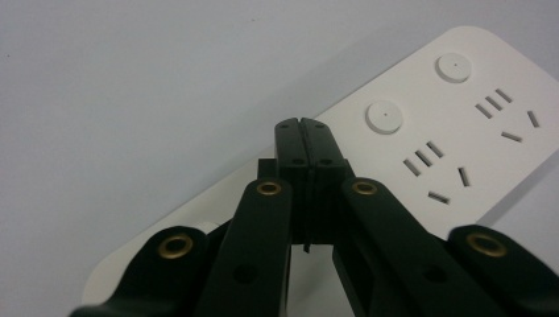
Query: Which has more distance from the camera: point (x=340, y=182) or the power strip at (x=462, y=132)? Return JSON.
Result: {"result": "power strip at (x=462, y=132)"}
Query: Between point (x=177, y=304) and point (x=348, y=266), which is nearer the lens? Return JSON.
Result: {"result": "point (x=177, y=304)"}
Query: Say the depth of point (x=481, y=173). Report lengths in centimetres. No need to be exact. Return JSON.
Result: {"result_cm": 11}
Query: Looking at this photo, is point (x=537, y=114) farther from the camera than point (x=307, y=182)? Return JSON.
Result: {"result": true}
Query: Report the depth value at point (x=330, y=202). Report lengths in centimetres. No need to be exact. Return JSON.
Result: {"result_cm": 8}
